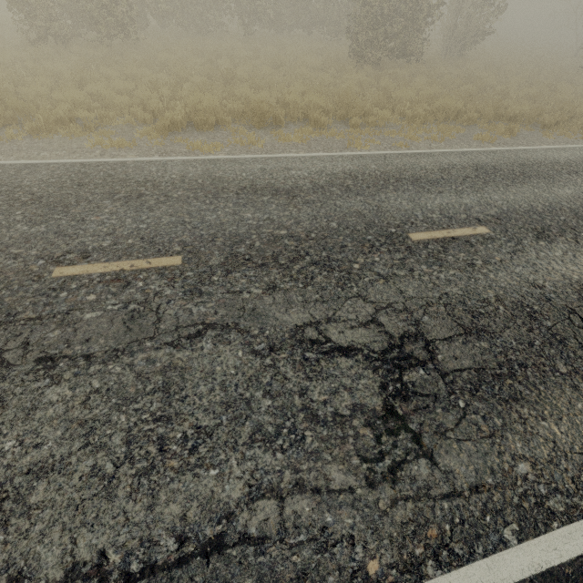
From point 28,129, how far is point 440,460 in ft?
33.3

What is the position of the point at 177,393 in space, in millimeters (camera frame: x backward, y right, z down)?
(-2703, -1060, 942)

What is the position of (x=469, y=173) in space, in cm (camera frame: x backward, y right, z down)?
(-669, 409, -271)

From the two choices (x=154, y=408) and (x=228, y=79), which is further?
(x=228, y=79)

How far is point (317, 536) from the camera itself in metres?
2.12

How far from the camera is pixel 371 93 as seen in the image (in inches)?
456

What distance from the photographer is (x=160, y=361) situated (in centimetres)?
289

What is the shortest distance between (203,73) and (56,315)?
1239cm

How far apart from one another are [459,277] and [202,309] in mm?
3481

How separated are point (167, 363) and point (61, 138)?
24.1 feet

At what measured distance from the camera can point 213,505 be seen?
2182mm

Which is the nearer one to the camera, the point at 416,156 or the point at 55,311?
the point at 55,311

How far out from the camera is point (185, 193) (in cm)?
516

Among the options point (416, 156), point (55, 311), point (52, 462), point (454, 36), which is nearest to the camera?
point (52, 462)

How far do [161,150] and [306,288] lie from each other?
222 inches

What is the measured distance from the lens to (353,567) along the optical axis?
2.03 m

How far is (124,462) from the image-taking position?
2.31 meters

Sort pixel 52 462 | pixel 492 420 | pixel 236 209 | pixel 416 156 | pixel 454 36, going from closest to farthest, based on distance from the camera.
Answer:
pixel 52 462, pixel 492 420, pixel 236 209, pixel 416 156, pixel 454 36

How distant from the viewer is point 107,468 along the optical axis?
228 cm

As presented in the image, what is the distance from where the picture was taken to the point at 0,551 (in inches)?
76.0

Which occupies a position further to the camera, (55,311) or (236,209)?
(236,209)

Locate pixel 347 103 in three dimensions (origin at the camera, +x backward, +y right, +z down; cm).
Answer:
(-963, 185, -622)

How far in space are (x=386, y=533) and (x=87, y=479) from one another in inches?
90.1
